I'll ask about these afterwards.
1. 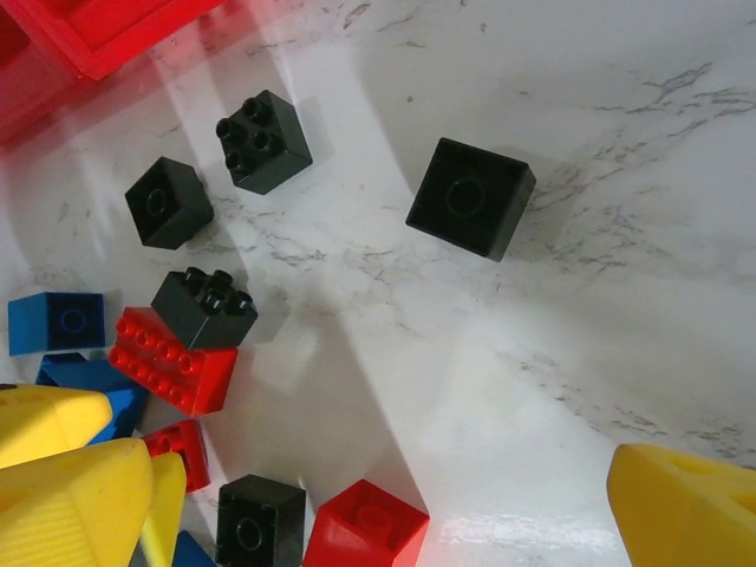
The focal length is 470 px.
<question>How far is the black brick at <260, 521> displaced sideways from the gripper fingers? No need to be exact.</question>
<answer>Left: 5 cm</answer>
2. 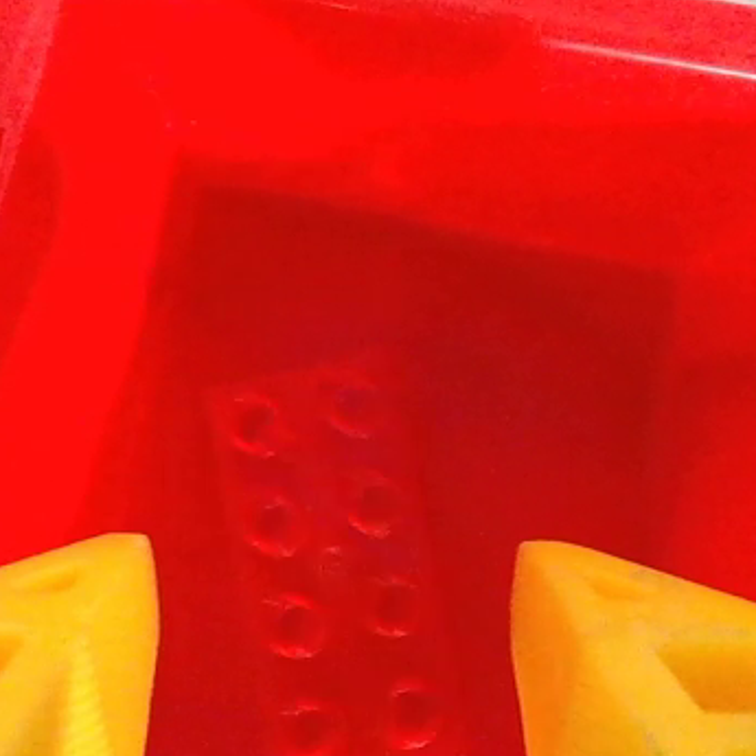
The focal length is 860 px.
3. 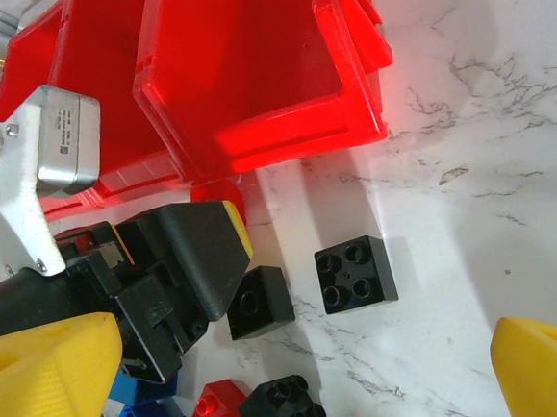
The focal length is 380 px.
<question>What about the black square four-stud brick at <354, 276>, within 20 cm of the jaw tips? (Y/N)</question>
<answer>Y</answer>
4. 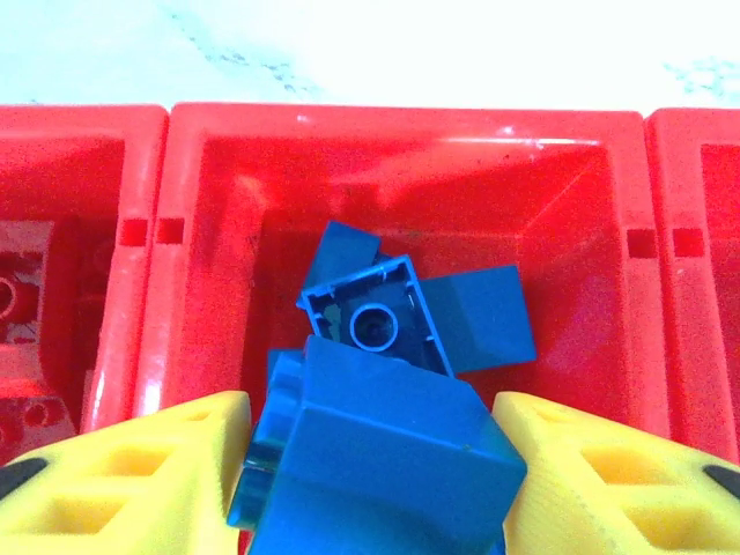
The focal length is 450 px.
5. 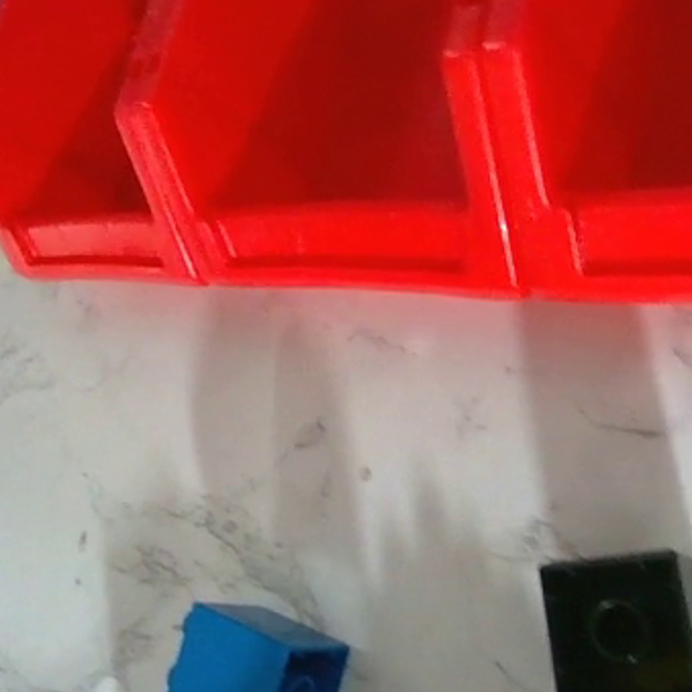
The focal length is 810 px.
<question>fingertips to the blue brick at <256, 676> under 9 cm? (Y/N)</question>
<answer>N</answer>
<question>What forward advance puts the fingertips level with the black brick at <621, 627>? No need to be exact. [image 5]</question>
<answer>~6 cm</answer>
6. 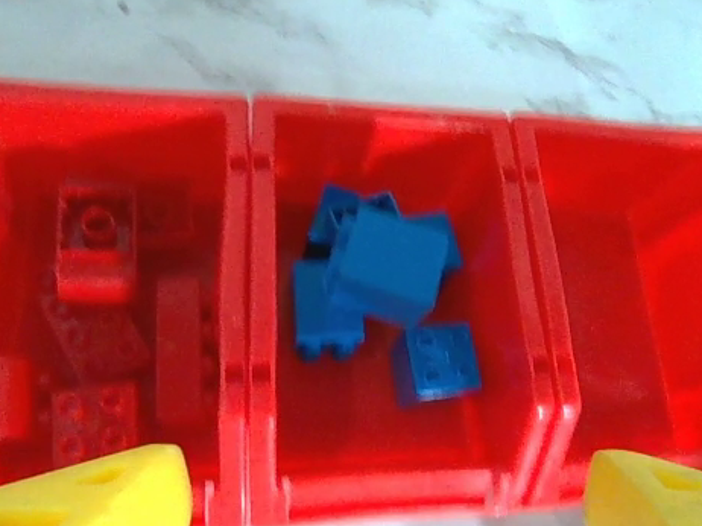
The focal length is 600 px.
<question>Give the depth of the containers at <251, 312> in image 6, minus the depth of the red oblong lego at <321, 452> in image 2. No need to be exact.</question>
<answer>6 cm</answer>
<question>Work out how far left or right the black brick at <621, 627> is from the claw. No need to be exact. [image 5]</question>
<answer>Right: 7 cm</answer>
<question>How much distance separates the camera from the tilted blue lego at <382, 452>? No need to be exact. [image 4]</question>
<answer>~7 cm</answer>
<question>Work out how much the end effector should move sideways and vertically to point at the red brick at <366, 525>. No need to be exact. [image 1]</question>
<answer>Left: 0 cm; down: 7 cm</answer>
